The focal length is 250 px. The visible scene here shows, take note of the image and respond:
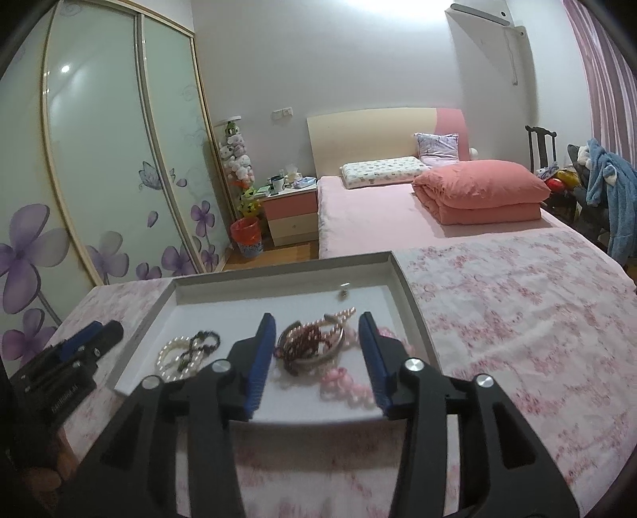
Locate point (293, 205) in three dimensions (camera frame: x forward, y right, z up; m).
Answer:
(1.919, -0.193, 0.433)

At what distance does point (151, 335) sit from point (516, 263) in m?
0.527

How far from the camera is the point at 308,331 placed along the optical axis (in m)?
0.228

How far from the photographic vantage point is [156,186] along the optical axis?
1.220 meters

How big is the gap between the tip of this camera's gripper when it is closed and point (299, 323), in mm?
128

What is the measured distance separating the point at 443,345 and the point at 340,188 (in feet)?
5.360

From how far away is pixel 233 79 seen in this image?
165.8 cm

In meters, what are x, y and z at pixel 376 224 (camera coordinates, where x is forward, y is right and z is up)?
(1.163, 0.288, 0.175)

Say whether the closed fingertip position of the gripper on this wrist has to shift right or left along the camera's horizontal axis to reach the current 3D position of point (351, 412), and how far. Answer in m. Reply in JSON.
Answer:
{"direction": "right", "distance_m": 0.026}

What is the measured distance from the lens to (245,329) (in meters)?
0.269

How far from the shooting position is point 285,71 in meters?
1.648

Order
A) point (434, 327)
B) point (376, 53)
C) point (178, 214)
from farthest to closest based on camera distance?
point (376, 53)
point (178, 214)
point (434, 327)

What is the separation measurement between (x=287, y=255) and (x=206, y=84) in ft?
5.880

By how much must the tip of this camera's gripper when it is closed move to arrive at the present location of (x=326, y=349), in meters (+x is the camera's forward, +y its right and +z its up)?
(0.082, 0.007, -0.044)

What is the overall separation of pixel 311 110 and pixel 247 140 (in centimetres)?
63.2

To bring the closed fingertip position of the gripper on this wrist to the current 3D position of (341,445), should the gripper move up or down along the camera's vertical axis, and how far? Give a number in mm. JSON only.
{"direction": "down", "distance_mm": 101}

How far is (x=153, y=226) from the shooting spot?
1.189 metres

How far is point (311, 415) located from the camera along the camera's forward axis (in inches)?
6.67

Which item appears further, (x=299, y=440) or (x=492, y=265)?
(x=492, y=265)

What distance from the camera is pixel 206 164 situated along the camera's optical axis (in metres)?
1.839

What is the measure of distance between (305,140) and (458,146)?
142.1 cm

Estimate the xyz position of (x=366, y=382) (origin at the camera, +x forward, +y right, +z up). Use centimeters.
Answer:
(18.4, 4.1, -10.3)

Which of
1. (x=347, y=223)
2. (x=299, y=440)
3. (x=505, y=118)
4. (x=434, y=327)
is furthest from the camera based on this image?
(x=505, y=118)

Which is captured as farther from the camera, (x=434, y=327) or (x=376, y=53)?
(x=376, y=53)

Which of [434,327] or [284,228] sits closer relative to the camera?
[434,327]

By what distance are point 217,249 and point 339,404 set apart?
1965 millimetres

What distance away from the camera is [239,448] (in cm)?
14.6
